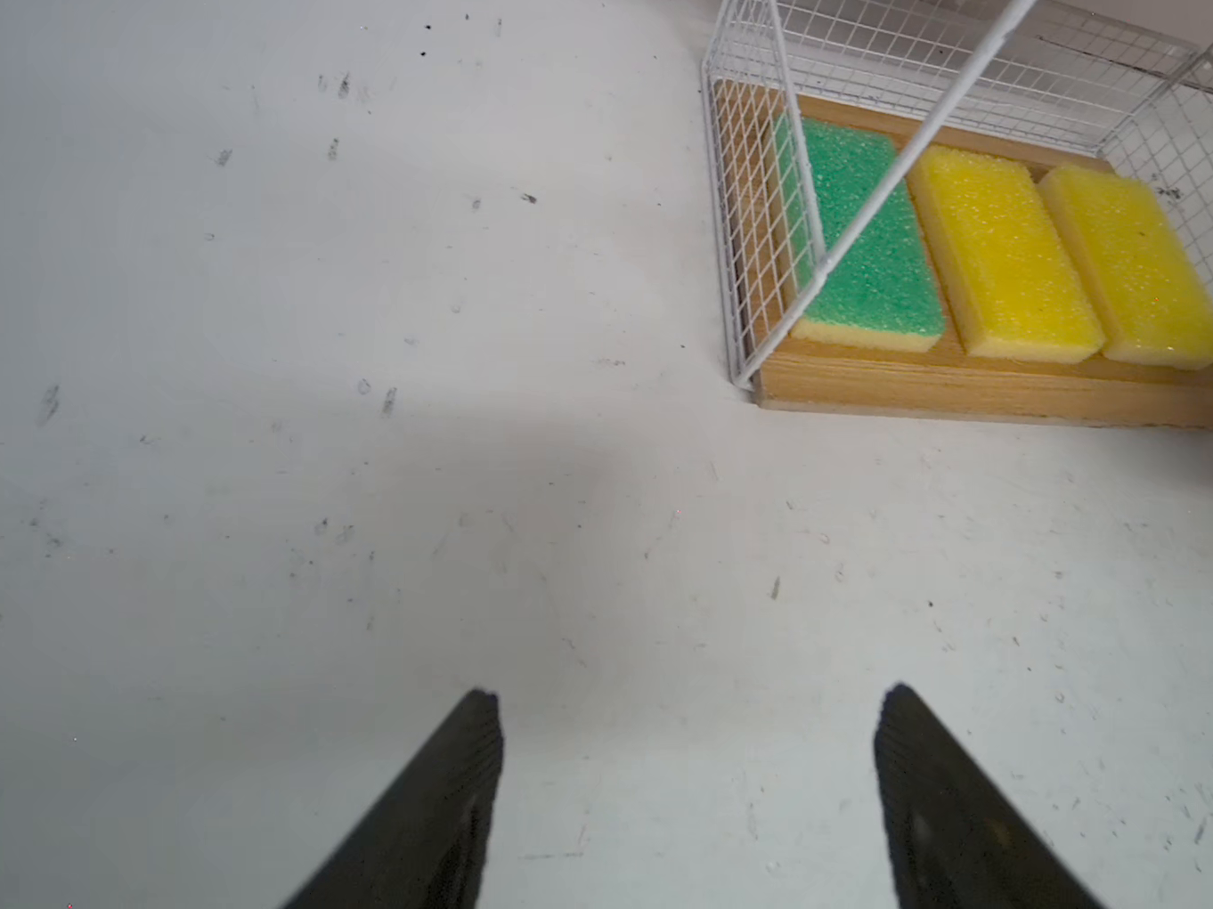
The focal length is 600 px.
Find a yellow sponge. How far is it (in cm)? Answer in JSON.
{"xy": [1136, 269], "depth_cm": 33.3}
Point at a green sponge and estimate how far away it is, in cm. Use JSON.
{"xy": [875, 306], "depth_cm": 26.2}
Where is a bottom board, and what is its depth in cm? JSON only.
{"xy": [816, 377], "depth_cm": 26.0}
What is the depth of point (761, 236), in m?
0.282
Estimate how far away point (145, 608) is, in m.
0.176
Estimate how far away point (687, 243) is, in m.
0.295
